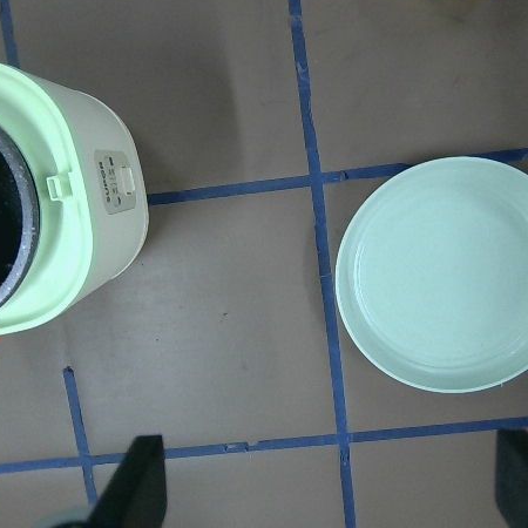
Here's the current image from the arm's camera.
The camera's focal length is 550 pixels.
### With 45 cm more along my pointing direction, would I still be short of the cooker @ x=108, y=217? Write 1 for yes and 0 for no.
0

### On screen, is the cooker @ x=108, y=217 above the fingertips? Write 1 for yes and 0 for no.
1

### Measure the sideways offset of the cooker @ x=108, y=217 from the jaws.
left 128 mm

